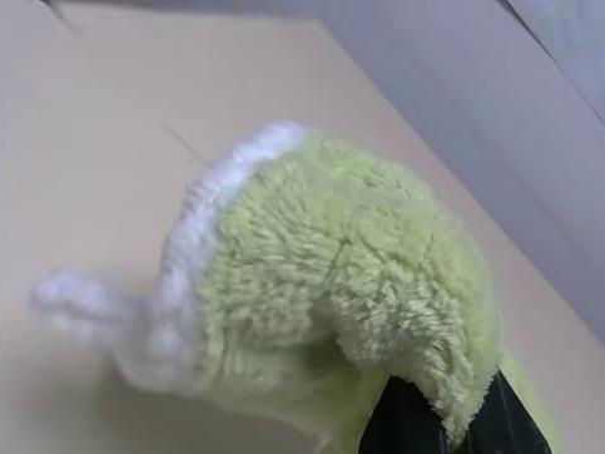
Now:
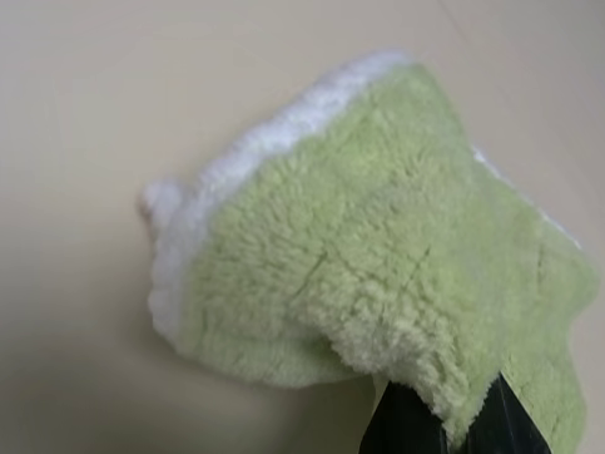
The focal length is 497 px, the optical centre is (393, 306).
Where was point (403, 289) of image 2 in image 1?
moved
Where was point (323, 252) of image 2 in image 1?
moved
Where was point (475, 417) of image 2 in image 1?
on the gripper
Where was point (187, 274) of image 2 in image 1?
moved
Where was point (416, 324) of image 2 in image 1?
moved
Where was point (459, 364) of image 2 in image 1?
moved
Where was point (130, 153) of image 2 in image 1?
out of view
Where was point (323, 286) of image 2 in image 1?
moved
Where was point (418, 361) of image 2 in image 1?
moved
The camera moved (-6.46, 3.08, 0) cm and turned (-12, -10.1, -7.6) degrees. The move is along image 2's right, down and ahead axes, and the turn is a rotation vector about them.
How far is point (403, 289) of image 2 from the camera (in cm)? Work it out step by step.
Same point in image 1: it moved, so can't triangulate
Depth ≈ 9.4 cm
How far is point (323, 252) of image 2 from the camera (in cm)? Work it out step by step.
Same point in image 1: it moved, so can't triangulate
Depth ≈ 9.8 cm
